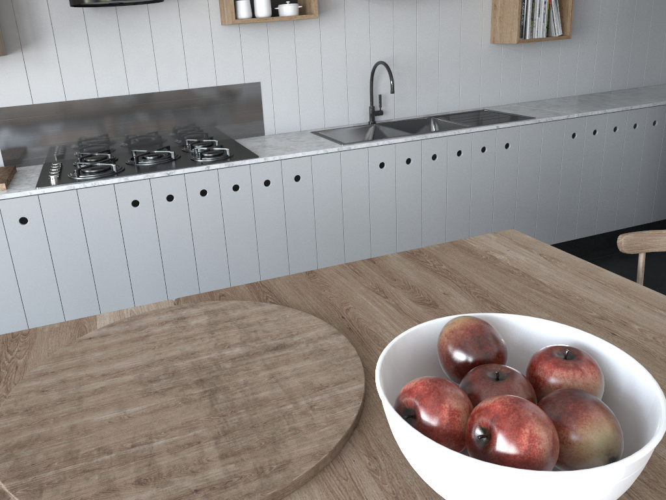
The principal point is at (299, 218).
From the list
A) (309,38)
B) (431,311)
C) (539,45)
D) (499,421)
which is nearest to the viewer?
(499,421)

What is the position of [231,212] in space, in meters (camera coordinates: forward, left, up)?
(2.71, 0.32, 0.03)

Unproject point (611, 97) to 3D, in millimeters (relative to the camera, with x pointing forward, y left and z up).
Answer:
(3741, -2027, 792)

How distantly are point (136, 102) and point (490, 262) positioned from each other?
217cm

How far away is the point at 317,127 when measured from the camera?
335cm

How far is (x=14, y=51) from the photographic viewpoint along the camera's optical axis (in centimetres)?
273

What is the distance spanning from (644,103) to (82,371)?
357 centimetres

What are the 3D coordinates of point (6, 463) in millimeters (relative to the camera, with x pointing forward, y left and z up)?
(801, 407, -341)

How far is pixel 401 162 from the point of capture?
116 inches

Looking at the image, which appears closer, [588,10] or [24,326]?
[24,326]

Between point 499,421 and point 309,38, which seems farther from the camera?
point 309,38

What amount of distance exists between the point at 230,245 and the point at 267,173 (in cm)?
39

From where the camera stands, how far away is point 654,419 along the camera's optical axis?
2.03ft

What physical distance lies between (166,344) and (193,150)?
1945 mm

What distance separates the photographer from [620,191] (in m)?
3.53

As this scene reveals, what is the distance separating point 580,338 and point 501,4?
315 centimetres

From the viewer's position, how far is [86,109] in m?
2.90

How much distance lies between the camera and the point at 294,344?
3.45ft

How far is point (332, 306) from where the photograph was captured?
4.01 ft

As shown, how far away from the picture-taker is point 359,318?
3.82 feet

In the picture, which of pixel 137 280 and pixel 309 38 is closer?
pixel 137 280

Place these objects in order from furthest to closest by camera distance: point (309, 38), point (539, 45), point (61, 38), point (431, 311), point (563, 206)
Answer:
point (539, 45) > point (563, 206) > point (309, 38) > point (61, 38) > point (431, 311)

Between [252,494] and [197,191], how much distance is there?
2.01 meters
